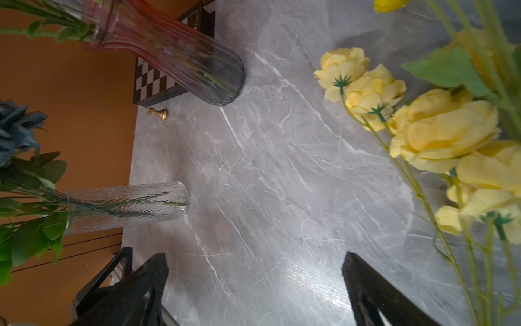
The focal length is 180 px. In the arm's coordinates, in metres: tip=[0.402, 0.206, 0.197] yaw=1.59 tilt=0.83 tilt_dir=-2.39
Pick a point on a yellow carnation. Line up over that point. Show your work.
Yellow carnation: at (342, 62)
Where the gripper would land: (336, 215)
Offset right in the picture ≈ 0.023 m
Offset up in the picture ≈ 0.168 m
Picture right, in the arm's axes = (cos(yaw), sin(yaw)) = (cos(1.59), sin(1.59)) = (-0.019, 1.000)
Picture up, in the arm's axes = (-sin(yaw), cos(yaw)) = (-1.000, -0.019)
Move = offset right × picture right + offset up × picture up = 0.023 × (-0.019, 1.000) + 0.168 × (-1.000, -0.019) = (-0.168, 0.020) m
Goal = tip + move = (0.402, 0.206) + (-0.168, 0.020) = (0.234, 0.226) m
Distance to move = √((-0.168)² + 0.020²) = 0.169 m
Lined up already (within 0.02 m)? 0.169 ≥ 0.02, so no
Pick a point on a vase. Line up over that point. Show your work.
Vase: at (114, 207)
Where the gripper would land: (336, 215)
Offset right in the picture ≈ -0.340 m
Offset up in the picture ≈ -0.006 m (measured parallel to the ground, though from here the point appears above the landing spot)
Picture right, in the arm's axes = (cos(yaw), sin(yaw)) = (cos(1.59), sin(1.59)) = (-0.019, 1.000)
Picture up, in the arm's axes = (-sin(yaw), cos(yaw)) = (-1.000, -0.019)
Move = offset right × picture right + offset up × picture up = -0.340 × (-0.019, 1.000) + (-0.006) × (-1.000, -0.019) = (0.012, -0.340) m
Goal = tip + move = (0.402, 0.206) + (0.012, -0.340) = (0.414, -0.134) m
Distance to move = √(0.012² + (-0.340)²) = 0.340 m
Lined up already (within 0.02 m)? 0.340 ≥ 0.02, so no
